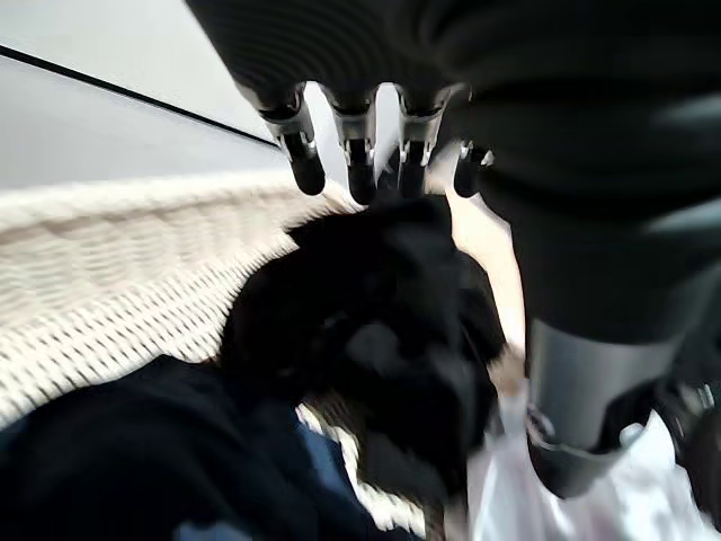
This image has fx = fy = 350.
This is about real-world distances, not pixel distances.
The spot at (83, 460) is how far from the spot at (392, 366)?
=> about 14.5 centimeters
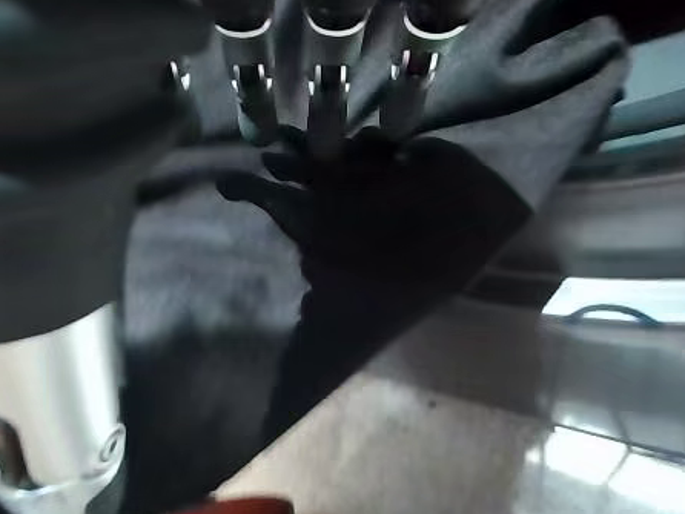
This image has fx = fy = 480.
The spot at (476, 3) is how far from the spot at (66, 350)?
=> about 11.7 centimeters
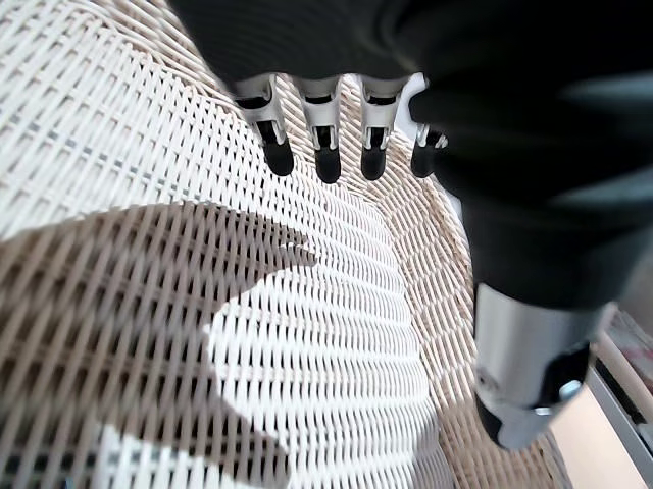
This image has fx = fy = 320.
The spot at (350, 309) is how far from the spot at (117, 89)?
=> about 16.9 centimeters
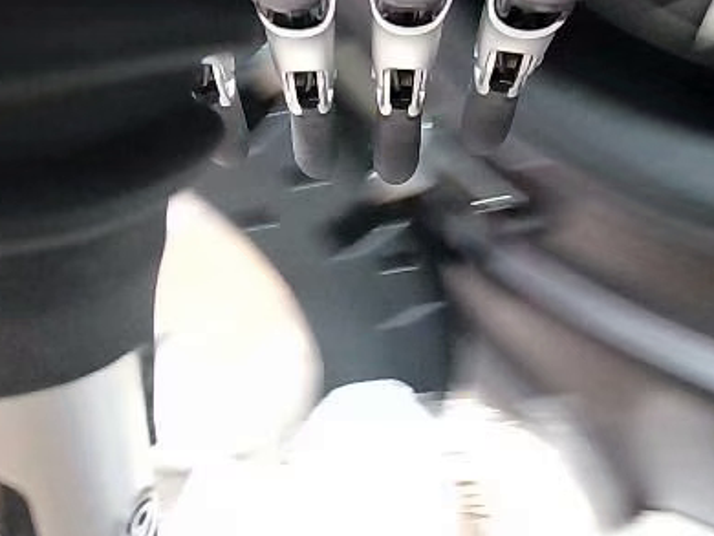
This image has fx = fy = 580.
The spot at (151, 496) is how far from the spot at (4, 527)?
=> about 2.1 centimeters
